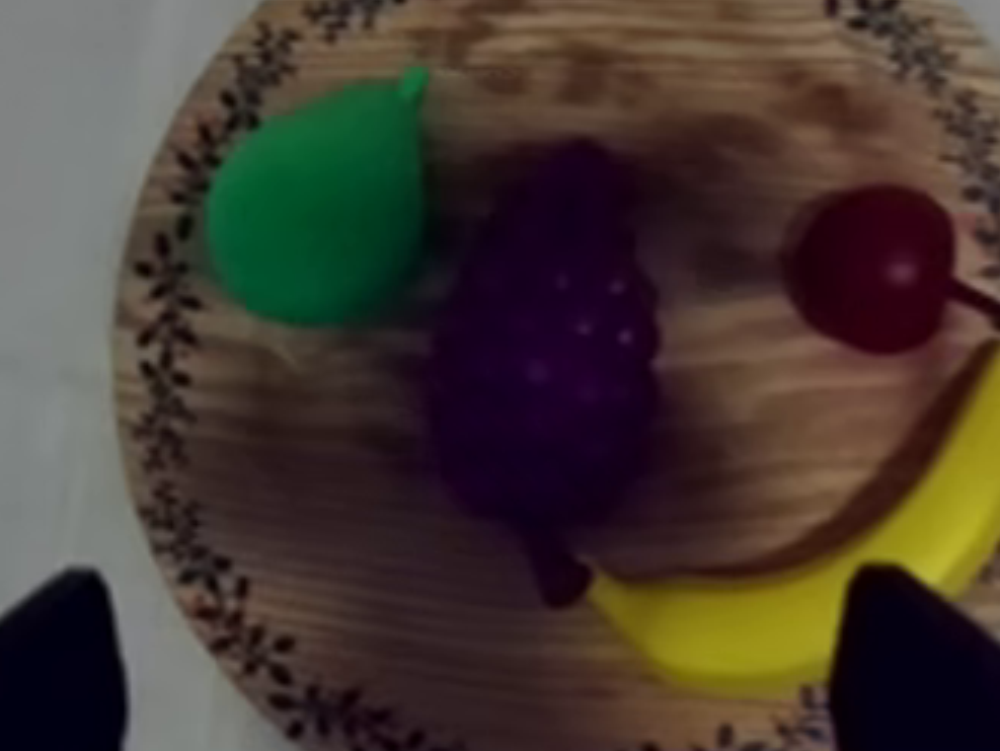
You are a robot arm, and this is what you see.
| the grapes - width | 6.2 cm. |
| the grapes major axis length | 12.1 cm. |
